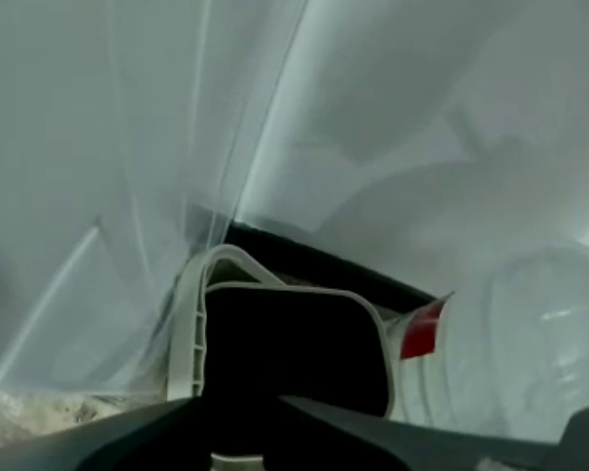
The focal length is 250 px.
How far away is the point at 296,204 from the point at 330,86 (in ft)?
0.591

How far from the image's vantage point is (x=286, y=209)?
40.0 centimetres

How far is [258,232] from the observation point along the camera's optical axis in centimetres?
44.3

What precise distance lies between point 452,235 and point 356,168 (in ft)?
0.670

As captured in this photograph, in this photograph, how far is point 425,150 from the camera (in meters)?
0.294

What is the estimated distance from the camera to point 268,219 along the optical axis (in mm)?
421

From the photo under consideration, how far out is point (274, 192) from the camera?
1.228ft

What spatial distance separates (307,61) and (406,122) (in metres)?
0.123

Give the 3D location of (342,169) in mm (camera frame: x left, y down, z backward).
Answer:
(-63, -86, -333)

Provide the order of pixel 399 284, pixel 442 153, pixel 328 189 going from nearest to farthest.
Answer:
pixel 442 153, pixel 328 189, pixel 399 284

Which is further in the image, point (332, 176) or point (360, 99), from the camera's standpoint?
point (332, 176)

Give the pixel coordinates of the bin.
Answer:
[196,330]

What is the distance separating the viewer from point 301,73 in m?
0.242

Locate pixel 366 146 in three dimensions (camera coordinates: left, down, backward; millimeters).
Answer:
(-89, -107, -303)

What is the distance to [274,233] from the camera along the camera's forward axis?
45.1 cm

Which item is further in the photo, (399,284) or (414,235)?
(399,284)

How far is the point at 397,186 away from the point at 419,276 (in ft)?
0.780

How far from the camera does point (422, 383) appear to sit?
9.92 inches
